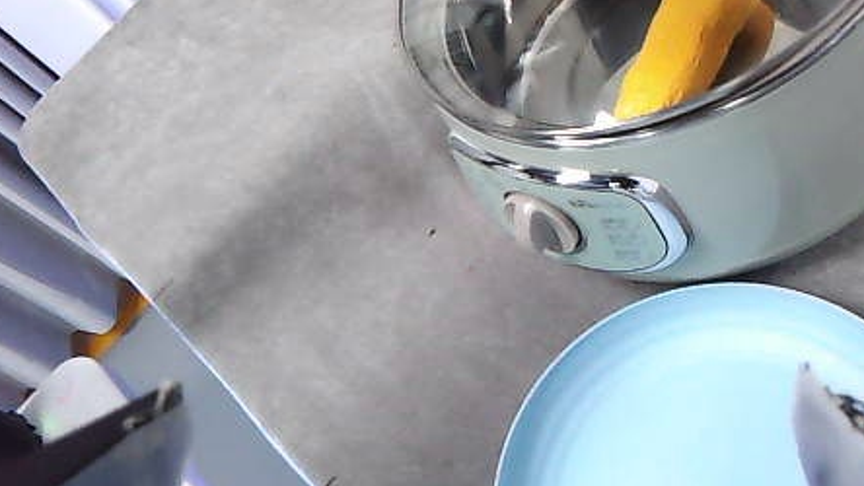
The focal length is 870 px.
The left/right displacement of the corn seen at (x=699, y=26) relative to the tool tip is 3.8 inches to the right.
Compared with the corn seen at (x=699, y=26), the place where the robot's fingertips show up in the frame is lower.
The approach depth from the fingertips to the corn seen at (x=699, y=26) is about 12.2 inches.
